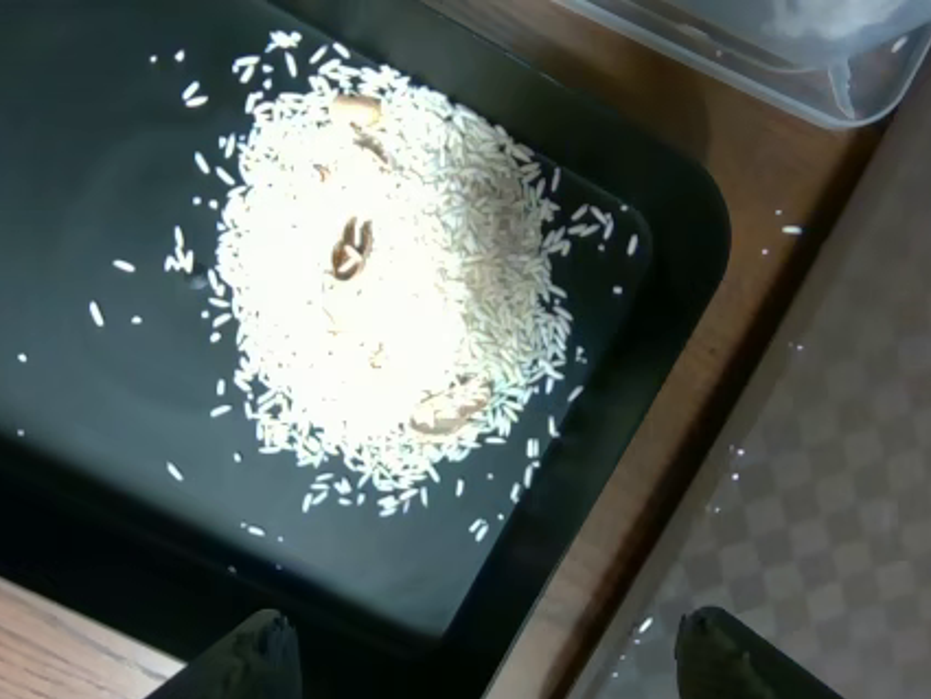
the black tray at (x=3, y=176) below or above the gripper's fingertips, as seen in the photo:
Above.
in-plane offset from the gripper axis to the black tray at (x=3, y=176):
145 mm left, 38 mm up.
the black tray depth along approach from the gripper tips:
150 mm.
